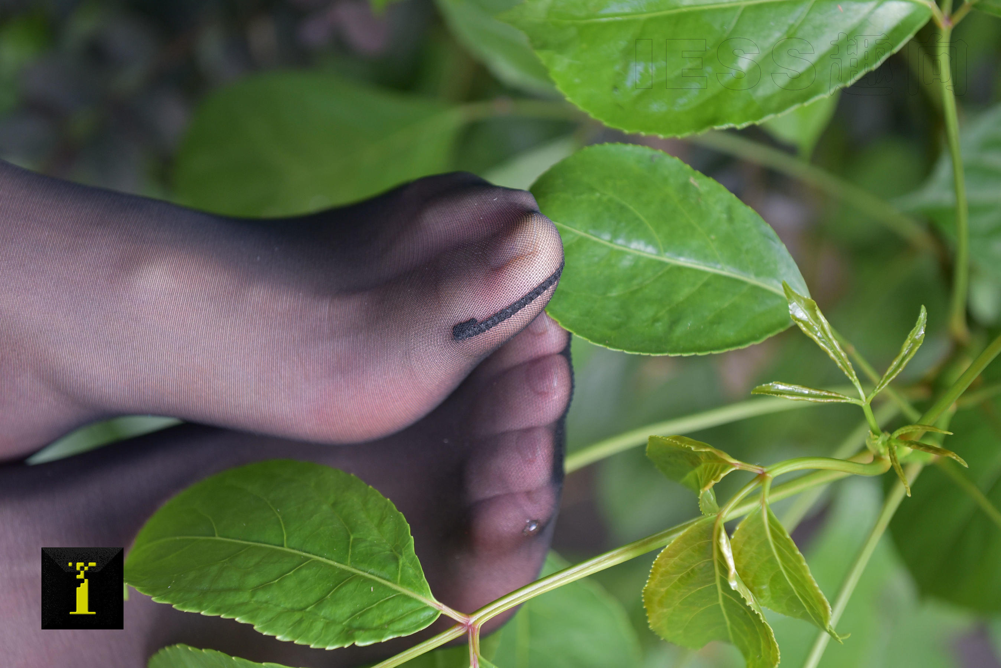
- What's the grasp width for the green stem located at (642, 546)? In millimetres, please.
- roughly 3 millimetres
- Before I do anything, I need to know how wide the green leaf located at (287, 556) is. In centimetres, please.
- roughly 4.3 centimetres
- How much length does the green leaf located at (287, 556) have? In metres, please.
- roughly 0.072 metres
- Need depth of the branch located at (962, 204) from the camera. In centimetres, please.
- roughly 28.2 centimetres
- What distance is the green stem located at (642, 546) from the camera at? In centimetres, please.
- roughly 22.2 centimetres
